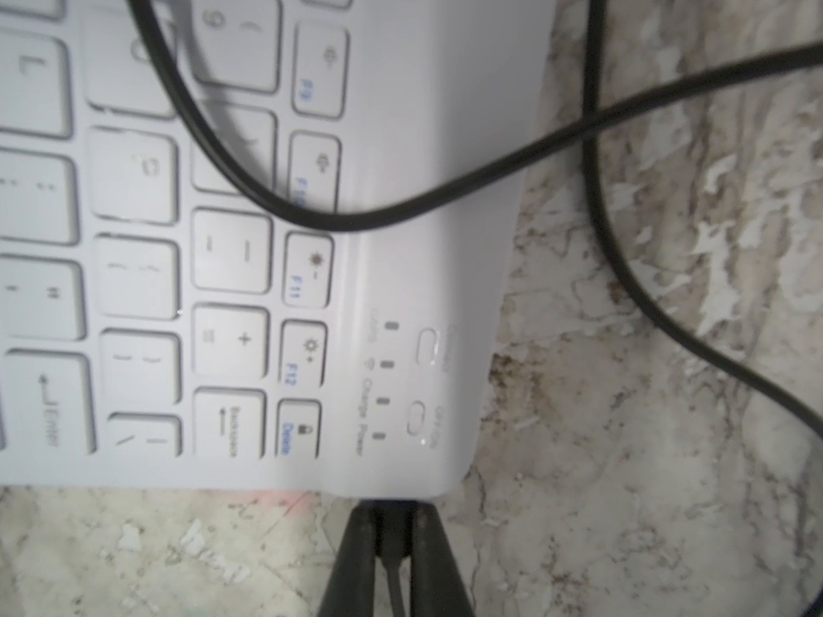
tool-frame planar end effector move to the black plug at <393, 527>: Right by 2 mm; up by 2 mm
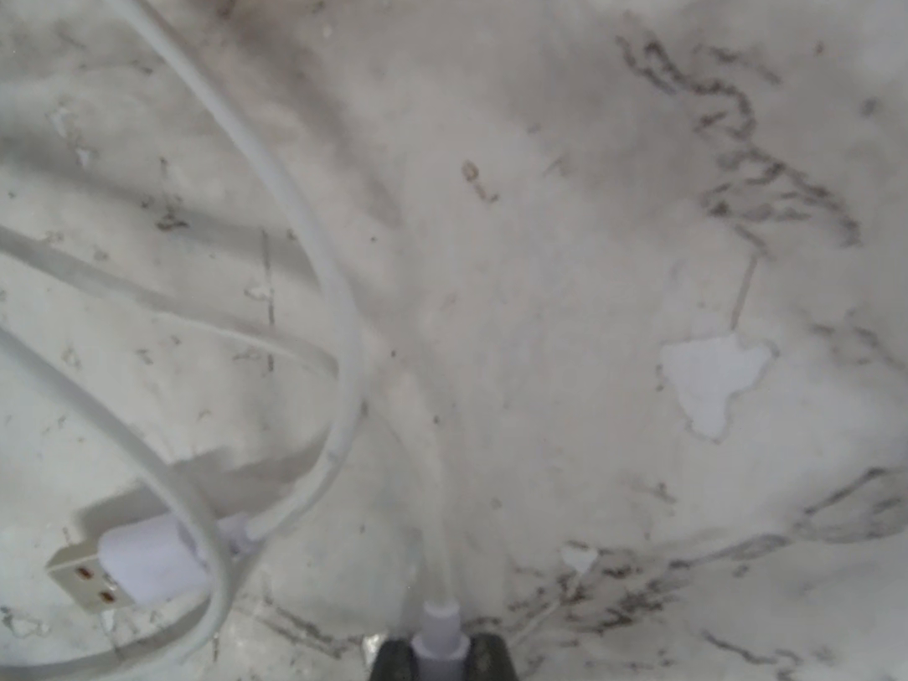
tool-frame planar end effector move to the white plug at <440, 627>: Right by 2 mm; up by 8 mm
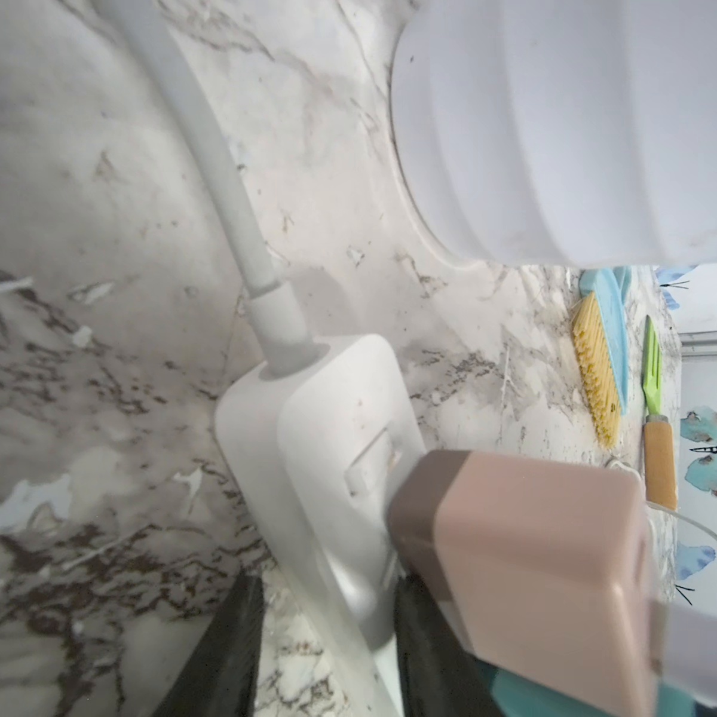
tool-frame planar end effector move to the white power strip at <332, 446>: Right by 2 mm; up by 41 mm
